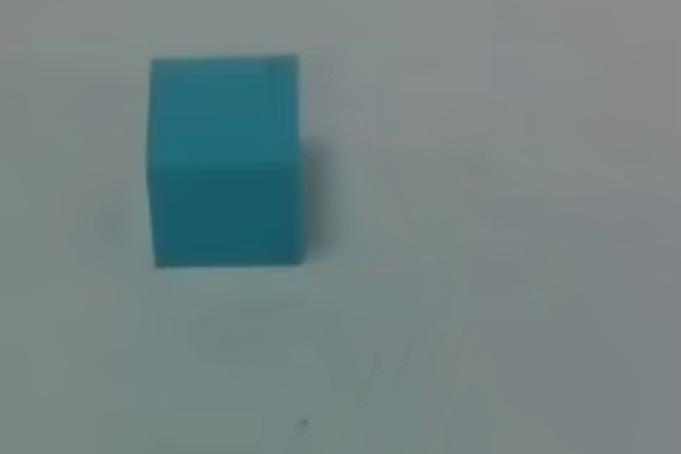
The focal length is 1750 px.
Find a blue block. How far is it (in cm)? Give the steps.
Location: (222, 113)
Endpoints: (227, 58), (227, 262)
Size in the image = 262 - 58 = 204 px
Real size: about 5.4 cm
Distance from the camera = focal length * real size / size in the image = 1750 * 5.4 / 204 = 46.3 cm
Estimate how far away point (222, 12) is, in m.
0.55
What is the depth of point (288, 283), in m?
0.48
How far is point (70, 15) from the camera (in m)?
0.55
